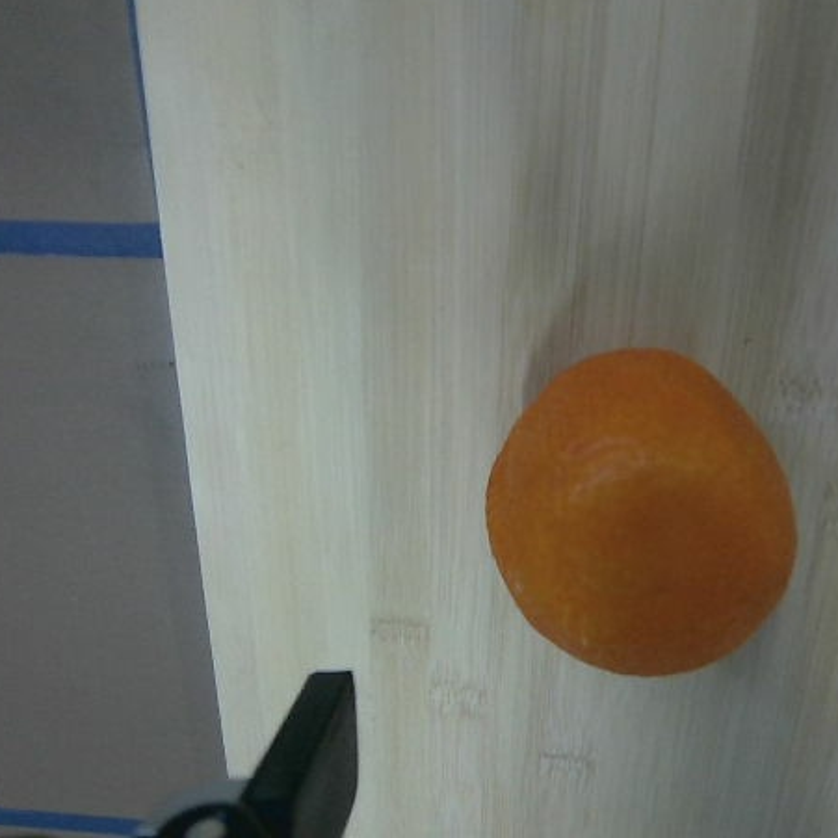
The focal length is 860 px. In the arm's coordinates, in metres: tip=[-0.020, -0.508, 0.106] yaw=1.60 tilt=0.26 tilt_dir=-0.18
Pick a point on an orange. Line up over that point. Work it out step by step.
Orange: pixel (640, 517)
Going straight down, the gripper lands at: (608, 610)
Gap right in the image: about 0.007 m
Gap up in the image: about 0.021 m
Image right, in the arm's axes = (cos(yaw), sin(yaw)) = (cos(1.60), sin(1.60)) = (-0.029, 1.000)
Image up, in the arm's axes = (-sin(yaw), cos(yaw)) = (-1.000, -0.029)
Move = gap right * image right + gap up * image up = 0.007 * (-0.029, 1.000) + 0.021 * (-1.000, -0.029) = (-0.021, 0.006) m
Goal = tip + move = (-0.020, -0.508) + (-0.021, 0.006) = (-0.041, -0.502) m
Length of the move = sqrt((-0.021)^2 + 0.006^2) = 0.022 m
Lined up to begin with (within 0.02 m)? 0.022 >= 0.02, so no
